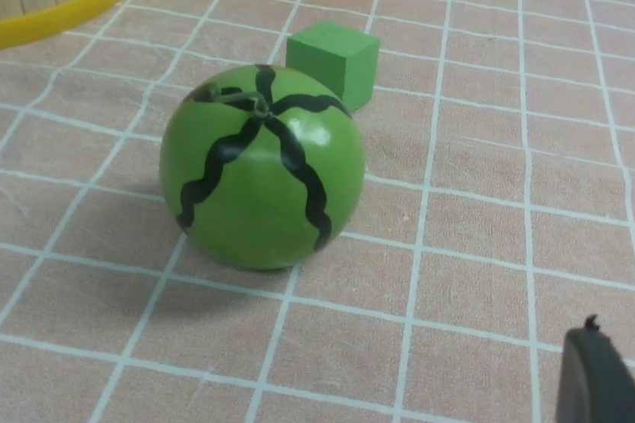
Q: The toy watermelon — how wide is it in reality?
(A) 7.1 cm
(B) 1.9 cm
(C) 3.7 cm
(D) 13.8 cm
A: A
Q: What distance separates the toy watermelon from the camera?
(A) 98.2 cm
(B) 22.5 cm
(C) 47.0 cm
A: B
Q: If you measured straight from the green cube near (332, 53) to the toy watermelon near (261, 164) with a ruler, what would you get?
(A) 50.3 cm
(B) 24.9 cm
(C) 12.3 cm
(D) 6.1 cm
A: C
